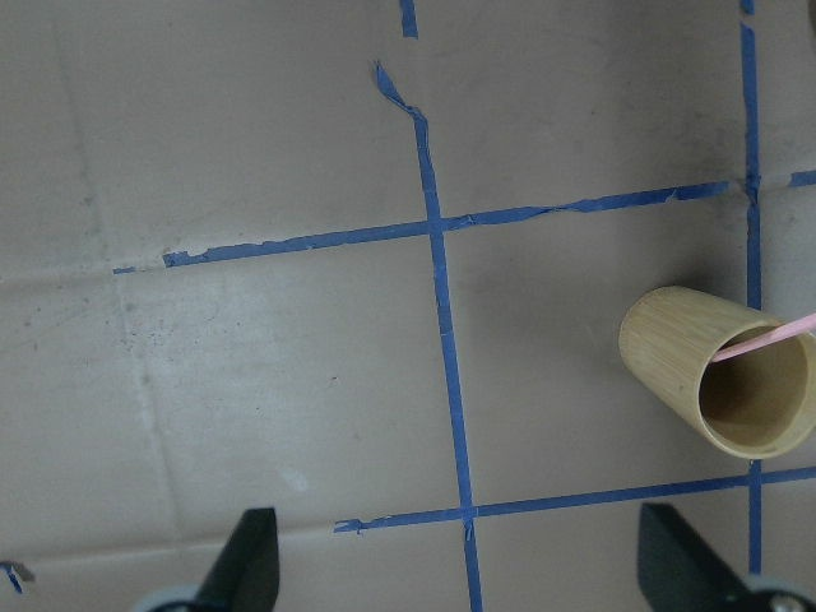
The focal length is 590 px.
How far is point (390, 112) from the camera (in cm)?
43.0
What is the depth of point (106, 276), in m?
0.455
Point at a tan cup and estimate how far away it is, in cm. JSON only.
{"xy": [749, 402], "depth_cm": 39.1}
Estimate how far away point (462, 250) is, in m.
0.449
